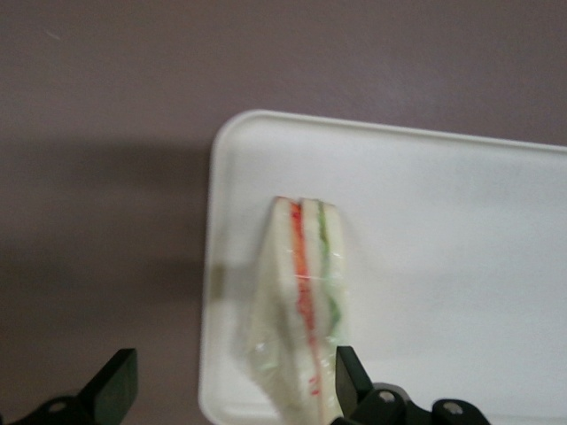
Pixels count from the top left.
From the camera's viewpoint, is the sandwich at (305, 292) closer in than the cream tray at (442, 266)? Yes
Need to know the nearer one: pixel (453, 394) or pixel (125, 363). pixel (125, 363)
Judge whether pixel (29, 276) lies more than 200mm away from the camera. Yes
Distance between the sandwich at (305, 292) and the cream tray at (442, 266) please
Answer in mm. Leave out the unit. 133
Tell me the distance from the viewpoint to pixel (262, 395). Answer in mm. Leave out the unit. 299
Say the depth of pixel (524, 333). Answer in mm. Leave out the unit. 303
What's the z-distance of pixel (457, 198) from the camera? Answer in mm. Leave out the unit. 274
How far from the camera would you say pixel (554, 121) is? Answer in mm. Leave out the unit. 266
